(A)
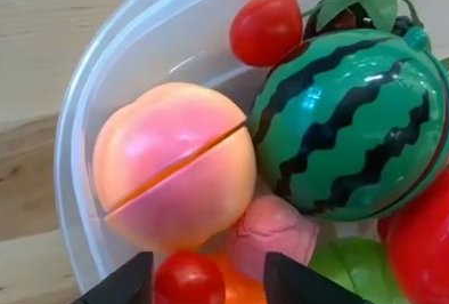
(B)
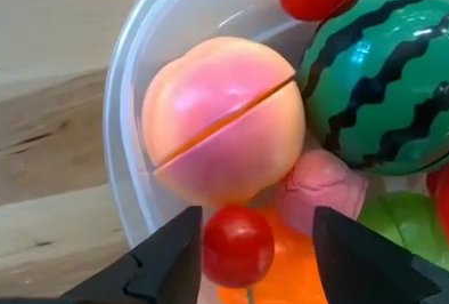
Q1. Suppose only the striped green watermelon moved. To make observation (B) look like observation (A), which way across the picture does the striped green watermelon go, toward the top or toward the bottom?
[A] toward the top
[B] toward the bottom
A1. [B]

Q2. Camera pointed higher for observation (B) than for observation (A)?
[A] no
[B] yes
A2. [A]

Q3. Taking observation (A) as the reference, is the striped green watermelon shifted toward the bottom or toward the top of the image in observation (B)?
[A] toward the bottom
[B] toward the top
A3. [B]

